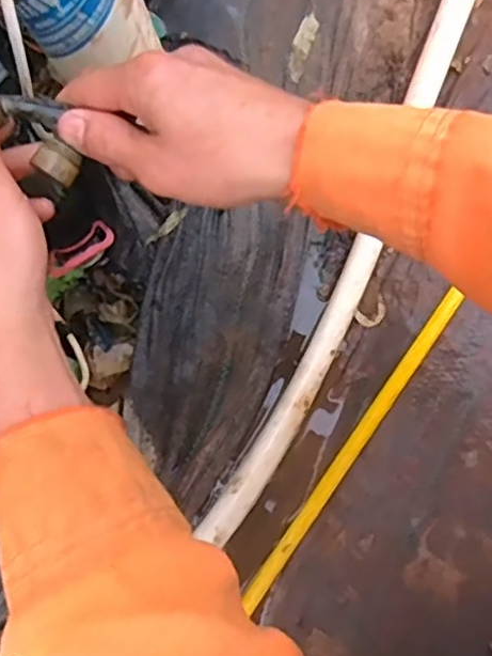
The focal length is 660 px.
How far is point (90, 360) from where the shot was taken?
20.92 inches

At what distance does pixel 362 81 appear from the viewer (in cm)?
65.1

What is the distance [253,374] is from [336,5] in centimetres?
37.3

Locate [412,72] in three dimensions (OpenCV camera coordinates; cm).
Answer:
(16.4, -25.3, 64.9)

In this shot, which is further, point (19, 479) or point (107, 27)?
point (107, 27)

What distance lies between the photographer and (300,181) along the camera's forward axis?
0.875 feet

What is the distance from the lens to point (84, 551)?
0.792 feet

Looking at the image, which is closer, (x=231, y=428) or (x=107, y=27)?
(x=107, y=27)

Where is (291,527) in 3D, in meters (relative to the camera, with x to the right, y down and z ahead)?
(0.042, 0.182, 0.621)

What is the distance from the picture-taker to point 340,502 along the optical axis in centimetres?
61.9

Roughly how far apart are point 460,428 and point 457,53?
14.09 inches

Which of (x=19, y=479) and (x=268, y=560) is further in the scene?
(x=268, y=560)

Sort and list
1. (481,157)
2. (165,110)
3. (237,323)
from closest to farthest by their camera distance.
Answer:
(481,157) < (165,110) < (237,323)

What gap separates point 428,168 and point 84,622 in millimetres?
205

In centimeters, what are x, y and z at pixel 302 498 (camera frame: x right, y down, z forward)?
(5.2, 15.8, 62.8)

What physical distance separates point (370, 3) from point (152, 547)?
594 millimetres

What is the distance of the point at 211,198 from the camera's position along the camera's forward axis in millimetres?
286

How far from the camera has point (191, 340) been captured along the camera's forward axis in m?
0.571

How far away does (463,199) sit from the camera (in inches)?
9.71

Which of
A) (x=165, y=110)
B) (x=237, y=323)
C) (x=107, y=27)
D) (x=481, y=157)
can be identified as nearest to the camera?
(x=481, y=157)

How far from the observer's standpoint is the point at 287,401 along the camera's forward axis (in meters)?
0.631

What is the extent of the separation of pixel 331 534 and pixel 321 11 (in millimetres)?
499

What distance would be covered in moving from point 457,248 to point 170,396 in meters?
0.349
